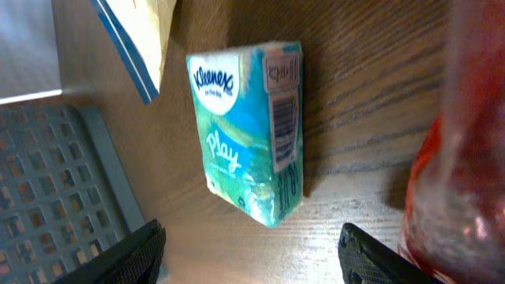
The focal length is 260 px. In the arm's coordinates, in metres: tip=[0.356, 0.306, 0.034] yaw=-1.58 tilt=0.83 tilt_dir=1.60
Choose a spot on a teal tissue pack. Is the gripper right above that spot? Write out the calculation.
Teal tissue pack: at (245, 78)
Spot straight below the gripper: (294, 204)
Error right in the image ≈ -0.018 m
Error up in the image ≈ 0.053 m
Image right, in the arm's axes = (cos(yaw), sin(yaw)) = (cos(-1.58), sin(-1.58)) = (-0.009, -1.000)
Image up, in the arm's axes = (-sin(yaw), cos(yaw)) = (1.000, -0.009)
Move = error right · image right + error up · image up = -0.018 · (-0.009, -1.000) + 0.053 · (1.000, -0.009) = (0.053, 0.018) m
Goal = tip + move = (0.356, 0.306) + (0.053, 0.018) = (0.409, 0.324) m
Length of the move = √(0.053² + 0.018²) = 0.056 m
Lined up (within 0.02 m)? 0.056 ≥ 0.02, so no
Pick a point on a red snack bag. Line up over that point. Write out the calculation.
Red snack bag: at (453, 235)
Spot straight below the gripper: (294, 204)
Error right in the image ≈ 0.052 m
Error up in the image ≈ 0.012 m (as if seen from straight overhead; perspective puts the point's pixel below the landing spot)
Image right, in the arm's axes = (cos(yaw), sin(yaw)) = (cos(-1.58), sin(-1.58)) = (-0.009, -1.000)
Image up, in the arm's axes = (-sin(yaw), cos(yaw)) = (1.000, -0.009)
Move = error right · image right + error up · image up = 0.052 · (-0.009, -1.000) + 0.012 · (1.000, -0.009) = (0.012, -0.052) m
Goal = tip + move = (0.356, 0.306) + (0.012, -0.052) = (0.368, 0.254) m
Length of the move = √(0.012² + (-0.052)²) = 0.053 m
Lined up before moving (within 0.02 m)? 0.053 ≥ 0.02, so no
